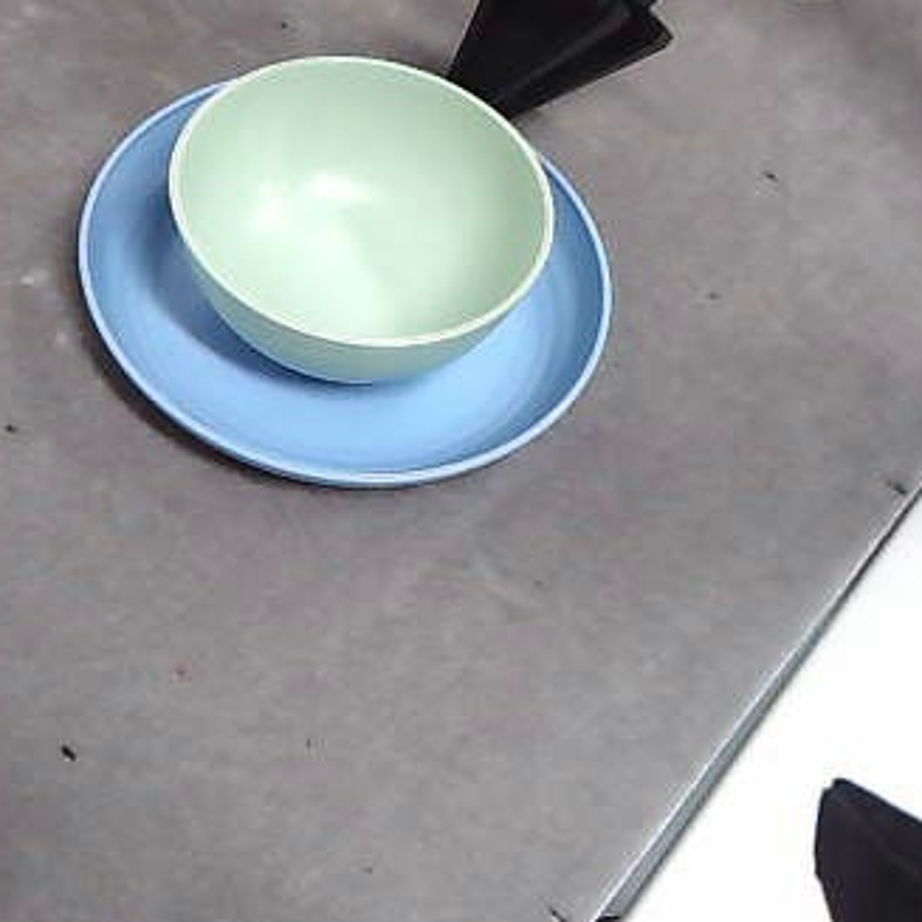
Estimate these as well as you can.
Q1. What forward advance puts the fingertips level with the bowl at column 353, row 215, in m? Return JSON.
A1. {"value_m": 0.419}

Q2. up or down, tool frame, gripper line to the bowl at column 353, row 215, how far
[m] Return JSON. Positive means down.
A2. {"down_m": -0.004}

